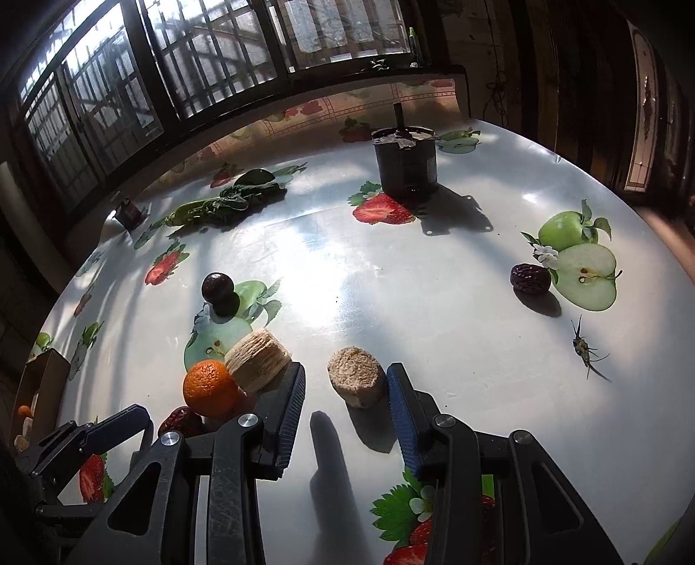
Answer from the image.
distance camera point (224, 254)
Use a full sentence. From where the picture was taken, point (224, 254) is about 24.0 centimetres away.
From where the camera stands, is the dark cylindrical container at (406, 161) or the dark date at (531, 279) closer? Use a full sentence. Of the dark cylindrical container at (406, 161) and the dark date at (531, 279), the camera is closer to the dark date.
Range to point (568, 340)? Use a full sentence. Measured from the camera, point (568, 340) is 10.8 centimetres away.
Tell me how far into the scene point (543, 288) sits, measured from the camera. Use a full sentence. The distance between the lens and point (543, 288) is 12.4 centimetres.
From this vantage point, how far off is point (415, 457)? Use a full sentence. In this image, the depth of point (415, 457) is roughly 6.8 centimetres.
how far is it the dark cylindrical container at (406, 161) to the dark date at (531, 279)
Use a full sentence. The segment joining the dark cylindrical container at (406, 161) and the dark date at (531, 279) has a length of 14.1 centimetres.
